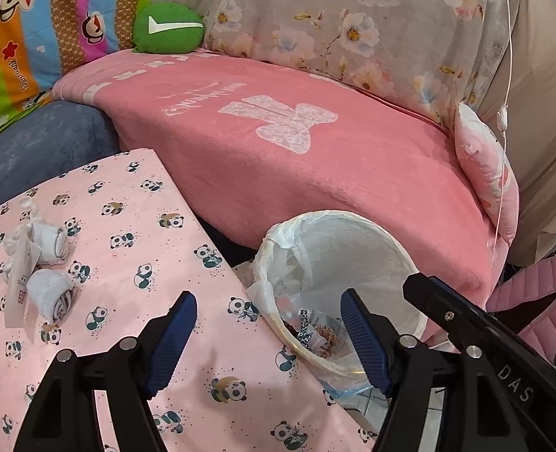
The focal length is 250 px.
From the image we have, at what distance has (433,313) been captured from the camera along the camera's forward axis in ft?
0.358

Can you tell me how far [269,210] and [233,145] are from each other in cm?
13.6

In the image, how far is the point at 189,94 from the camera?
0.511 m

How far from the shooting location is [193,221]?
32.2cm

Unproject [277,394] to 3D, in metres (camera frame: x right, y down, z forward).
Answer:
(0.001, 0.165, 0.201)

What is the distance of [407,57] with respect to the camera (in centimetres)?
63.7

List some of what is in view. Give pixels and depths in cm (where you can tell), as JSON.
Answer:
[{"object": "pink panda-print table", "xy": [152, 247], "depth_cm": 27.9}, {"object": "blue cushion", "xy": [24, 154]}, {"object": "pink blanket", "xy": [304, 158], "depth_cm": 40.8}, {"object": "floral cover", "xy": [344, 18]}, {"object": "plastic liner", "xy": [344, 255], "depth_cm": 42.2}, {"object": "green cushion", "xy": [168, 26]}]

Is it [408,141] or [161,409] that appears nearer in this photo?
[161,409]

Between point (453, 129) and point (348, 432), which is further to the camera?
point (453, 129)

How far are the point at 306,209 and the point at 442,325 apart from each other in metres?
0.333

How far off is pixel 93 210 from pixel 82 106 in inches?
20.80

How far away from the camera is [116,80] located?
53.6cm

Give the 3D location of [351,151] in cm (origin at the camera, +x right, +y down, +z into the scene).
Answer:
(15.0, -15.1, 47.0)

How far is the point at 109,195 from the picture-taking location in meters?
0.316

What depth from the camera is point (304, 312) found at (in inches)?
17.97

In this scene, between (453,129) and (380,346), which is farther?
(453,129)

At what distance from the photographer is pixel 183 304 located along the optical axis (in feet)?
0.338

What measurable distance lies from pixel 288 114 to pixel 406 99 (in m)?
0.565
